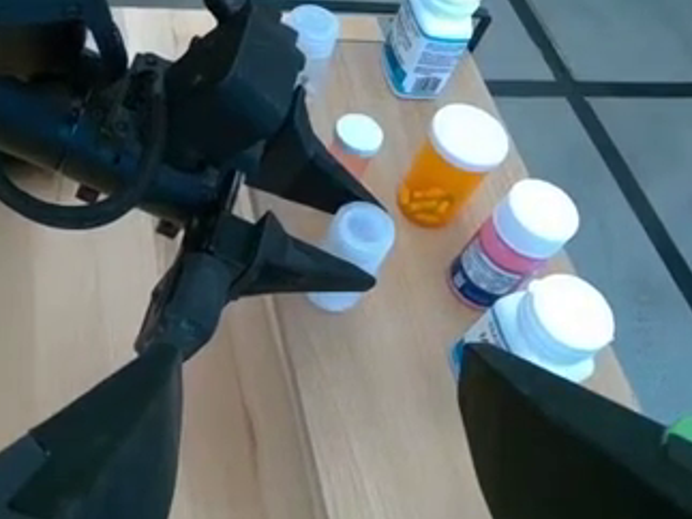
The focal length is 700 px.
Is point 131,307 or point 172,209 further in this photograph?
point 131,307

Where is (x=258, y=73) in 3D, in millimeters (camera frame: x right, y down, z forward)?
(-35, -72, 265)

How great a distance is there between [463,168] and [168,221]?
6.58 inches

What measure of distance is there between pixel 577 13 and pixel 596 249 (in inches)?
39.36

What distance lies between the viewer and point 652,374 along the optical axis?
5.304 feet

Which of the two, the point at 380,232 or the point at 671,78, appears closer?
the point at 380,232

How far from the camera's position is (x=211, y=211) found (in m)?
0.299

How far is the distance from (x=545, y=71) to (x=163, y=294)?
2072mm

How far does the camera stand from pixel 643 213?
1915 millimetres

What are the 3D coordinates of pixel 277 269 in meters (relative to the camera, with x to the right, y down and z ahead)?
(-0.032, 0.004, 0.309)

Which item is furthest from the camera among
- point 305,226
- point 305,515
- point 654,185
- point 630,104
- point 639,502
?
point 630,104

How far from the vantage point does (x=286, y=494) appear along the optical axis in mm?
467

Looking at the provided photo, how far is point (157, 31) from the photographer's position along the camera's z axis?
0.677 metres

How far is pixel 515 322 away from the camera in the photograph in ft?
1.096

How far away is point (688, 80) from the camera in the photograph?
233.1 cm

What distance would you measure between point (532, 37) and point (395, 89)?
1916mm

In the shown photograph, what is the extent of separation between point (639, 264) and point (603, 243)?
100mm

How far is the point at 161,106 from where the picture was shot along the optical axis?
0.883 ft

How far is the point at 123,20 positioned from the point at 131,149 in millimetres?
455

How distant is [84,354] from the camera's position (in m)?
0.476

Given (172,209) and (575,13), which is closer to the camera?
(172,209)

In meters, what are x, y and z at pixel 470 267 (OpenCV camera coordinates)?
(0.067, 0.004, 0.397)

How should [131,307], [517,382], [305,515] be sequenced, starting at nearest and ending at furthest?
[517,382]
[305,515]
[131,307]
